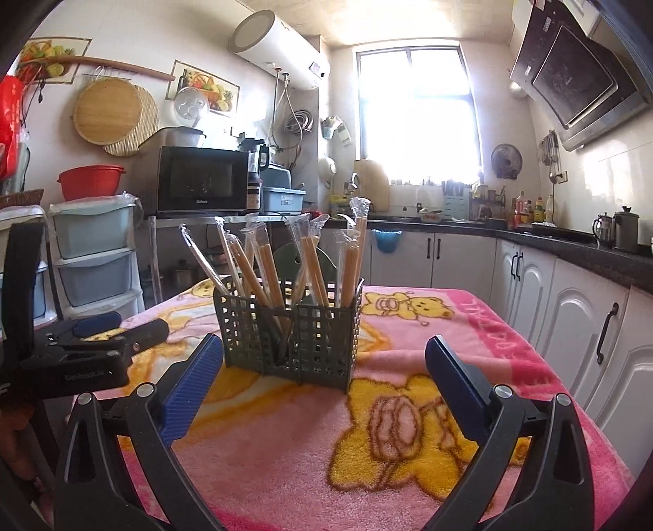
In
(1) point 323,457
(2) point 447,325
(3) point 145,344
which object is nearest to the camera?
(3) point 145,344

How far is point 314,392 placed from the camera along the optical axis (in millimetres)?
268

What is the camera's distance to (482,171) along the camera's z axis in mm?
1650

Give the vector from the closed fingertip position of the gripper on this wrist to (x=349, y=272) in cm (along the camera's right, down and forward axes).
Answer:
(2.1, -3.3, 9.3)

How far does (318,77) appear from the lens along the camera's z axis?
1660 mm

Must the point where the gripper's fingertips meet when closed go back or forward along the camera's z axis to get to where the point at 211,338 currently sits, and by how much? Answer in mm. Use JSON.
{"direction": "back", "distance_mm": 28}

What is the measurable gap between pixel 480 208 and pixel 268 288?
1.926m

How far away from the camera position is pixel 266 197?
1392mm

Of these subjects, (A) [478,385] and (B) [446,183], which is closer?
(A) [478,385]

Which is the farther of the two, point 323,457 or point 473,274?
point 473,274

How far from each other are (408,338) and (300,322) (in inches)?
8.52

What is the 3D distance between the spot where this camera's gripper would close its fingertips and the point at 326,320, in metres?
0.131

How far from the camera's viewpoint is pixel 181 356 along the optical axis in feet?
1.048

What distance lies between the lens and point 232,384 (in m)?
0.272

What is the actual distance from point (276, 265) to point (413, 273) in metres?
1.345

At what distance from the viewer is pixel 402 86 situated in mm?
1898

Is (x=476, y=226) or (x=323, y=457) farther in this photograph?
(x=476, y=226)

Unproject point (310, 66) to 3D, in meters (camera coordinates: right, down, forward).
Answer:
(-0.109, -1.599, 1.504)

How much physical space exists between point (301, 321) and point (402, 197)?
2002 millimetres

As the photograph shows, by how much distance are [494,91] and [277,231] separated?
2347 mm

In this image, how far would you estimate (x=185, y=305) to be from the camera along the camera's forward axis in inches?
21.03

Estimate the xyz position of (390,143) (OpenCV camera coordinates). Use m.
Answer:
(0.612, -1.157, 2.059)

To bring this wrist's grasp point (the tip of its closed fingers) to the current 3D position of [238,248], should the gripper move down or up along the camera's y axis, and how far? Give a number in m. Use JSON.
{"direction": "up", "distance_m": 0.056}

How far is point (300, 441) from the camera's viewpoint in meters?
0.192

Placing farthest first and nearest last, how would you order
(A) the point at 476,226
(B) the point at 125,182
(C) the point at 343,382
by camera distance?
(A) the point at 476,226
(B) the point at 125,182
(C) the point at 343,382

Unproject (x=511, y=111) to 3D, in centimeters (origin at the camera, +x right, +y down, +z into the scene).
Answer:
(163.0, -137.1, 138.8)

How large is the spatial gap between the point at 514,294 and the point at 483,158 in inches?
52.10
